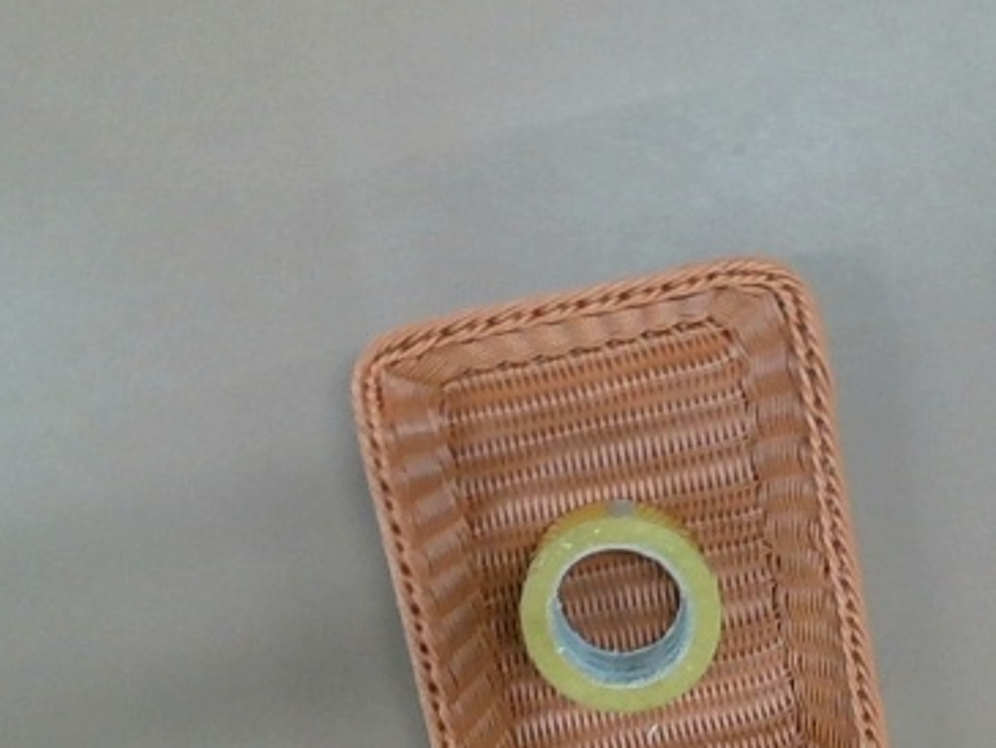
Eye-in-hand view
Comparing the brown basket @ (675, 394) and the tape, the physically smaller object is the tape.
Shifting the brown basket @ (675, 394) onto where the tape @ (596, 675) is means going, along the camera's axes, 4 cm to the left, 16 cm down and 1 cm back.
